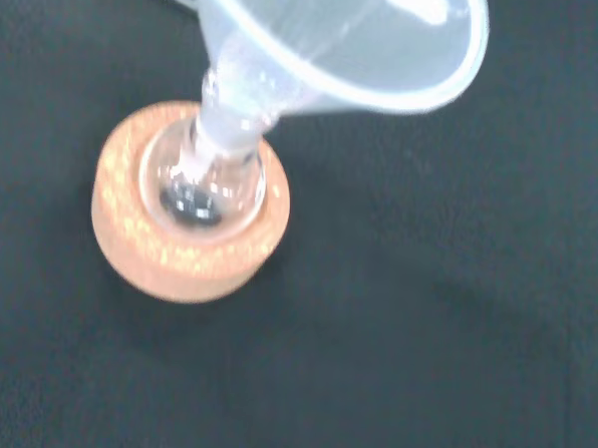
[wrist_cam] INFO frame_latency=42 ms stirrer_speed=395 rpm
The surface at (x=166, y=100) to the round-bottom flask near (x=205, y=184), how far? Reply in plain English.
Answer: Straight-line distance, the surface at (x=166, y=100) to the round-bottom flask near (x=205, y=184): 8.5 cm.
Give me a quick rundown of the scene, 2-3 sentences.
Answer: A small clear glass flask sits in a cork-like ring on a dark surface. A translucent plastic funnel is over the flask's neck, with its wide mouth toward the top of the frame. The rest of the surface looks mostly empty, and the image is a bit blurry.
The round-bottom flask near (x=205, y=184) vs the surface at (x=12, y=28): is the first one nearer the camera? (yes/no)
Answer: Yes
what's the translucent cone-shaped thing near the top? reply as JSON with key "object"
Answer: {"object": "funnel"}
The surface at (x=399, y=357) — depth? Answer in a sentence.
Answer: The estimated depth of the surface at (x=399, y=357) from the camera is 28.5 cm.
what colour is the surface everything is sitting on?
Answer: The surface is very dark, close to black.
Camera-wise, the surface at (x=389, y=435) or the surface at (x=3, y=407), which is closer? Answer in a sentence.
Answer: Of the surface at (x=389, y=435) and the surface at (x=3, y=407), the shallower in depth is the surface at (x=3, y=407).
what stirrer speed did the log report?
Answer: The log reported a stirrer speed of 395 rpm.
